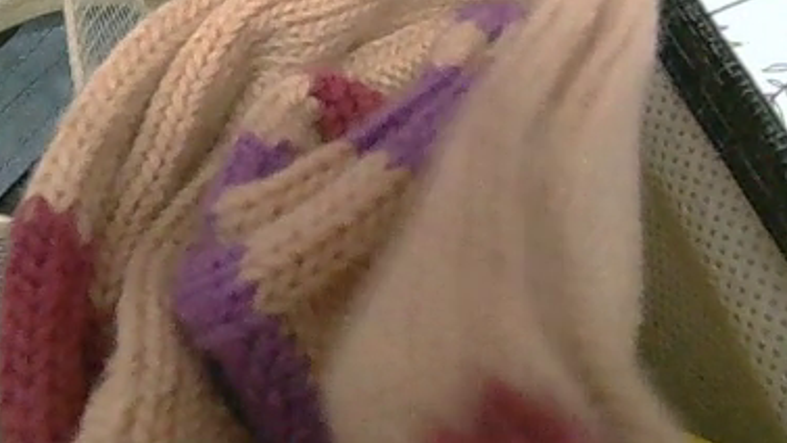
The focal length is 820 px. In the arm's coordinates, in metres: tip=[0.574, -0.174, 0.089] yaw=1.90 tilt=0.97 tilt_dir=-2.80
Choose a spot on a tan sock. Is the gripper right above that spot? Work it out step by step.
Tan sock: pixel (368, 247)
Where the gripper would land: (367, 420)
Error right in the image ≈ 0.000 m
Error up in the image ≈ 0.010 m
Image right, in the arm's axes = (cos(yaw), sin(yaw)) = (cos(1.90), sin(1.90)) = (-0.323, 0.946)
Image up, in the arm's axes = (-sin(yaw), cos(yaw)) = (-0.946, -0.323)
Move = error right × image right + error up × image up = 0.000 × (-0.323, 0.946) + 0.010 × (-0.946, -0.323) = (-0.009, -0.003) m
Target = tip + move = (0.574, -0.174) + (-0.009, -0.003) = (0.565, -0.177) m
Length of the move = √((-0.009)² + (-0.003)²) = 0.009 m
Lined up (within 0.02 m)? 0.009 < 0.02, so yes
